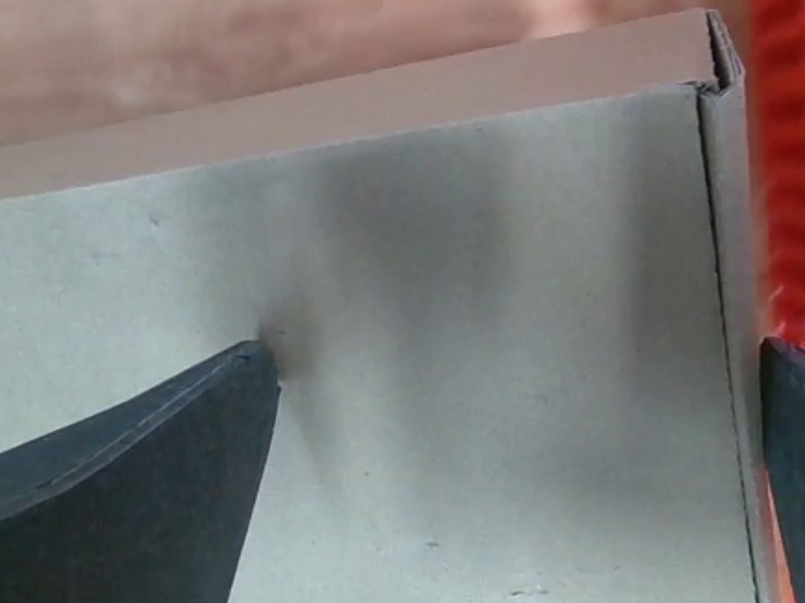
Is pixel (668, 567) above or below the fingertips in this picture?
below
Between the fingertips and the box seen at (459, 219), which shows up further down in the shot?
the fingertips
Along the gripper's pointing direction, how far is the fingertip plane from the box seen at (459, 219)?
1 centimeter
